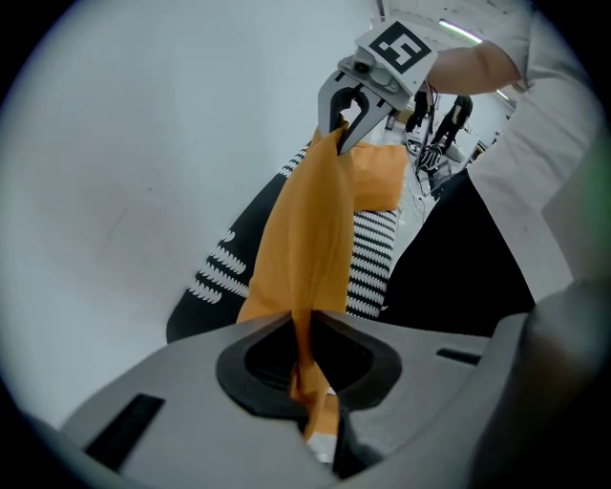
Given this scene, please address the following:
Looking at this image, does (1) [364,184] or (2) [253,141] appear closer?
(2) [253,141]

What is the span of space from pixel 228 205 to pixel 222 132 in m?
0.22

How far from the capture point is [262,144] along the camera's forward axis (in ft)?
1.54

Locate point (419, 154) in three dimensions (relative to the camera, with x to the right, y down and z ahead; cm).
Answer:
(186.4, -142.2, 176.6)

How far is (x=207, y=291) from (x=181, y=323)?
5.53 inches

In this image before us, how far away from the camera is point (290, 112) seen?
1.740 ft

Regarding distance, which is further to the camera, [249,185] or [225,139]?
[249,185]

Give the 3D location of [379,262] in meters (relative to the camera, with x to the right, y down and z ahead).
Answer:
(0.371, 0.105, 0.670)

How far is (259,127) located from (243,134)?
82 mm

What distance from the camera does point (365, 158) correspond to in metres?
0.65

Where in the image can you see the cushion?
[307,234]

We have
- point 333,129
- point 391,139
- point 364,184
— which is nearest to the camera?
point 333,129

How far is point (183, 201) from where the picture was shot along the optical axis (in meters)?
0.29

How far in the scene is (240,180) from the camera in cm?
44.2

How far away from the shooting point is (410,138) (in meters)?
2.24

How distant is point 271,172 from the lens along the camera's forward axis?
57.7 cm

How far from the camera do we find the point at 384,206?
78.3cm

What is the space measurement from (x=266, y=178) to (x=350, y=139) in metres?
0.46
